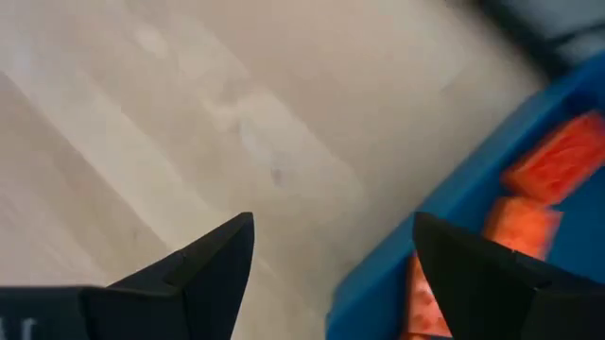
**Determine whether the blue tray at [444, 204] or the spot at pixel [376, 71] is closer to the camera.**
blue tray at [444, 204]

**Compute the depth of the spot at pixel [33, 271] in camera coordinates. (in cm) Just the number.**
22.4

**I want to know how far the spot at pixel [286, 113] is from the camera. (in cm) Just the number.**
23.0

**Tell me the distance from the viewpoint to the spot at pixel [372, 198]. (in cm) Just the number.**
22.4

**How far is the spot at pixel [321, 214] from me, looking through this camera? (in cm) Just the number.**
22.4

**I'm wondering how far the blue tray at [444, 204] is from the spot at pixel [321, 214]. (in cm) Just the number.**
8.5

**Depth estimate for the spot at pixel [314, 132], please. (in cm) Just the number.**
22.8

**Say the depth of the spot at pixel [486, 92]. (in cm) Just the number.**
22.8

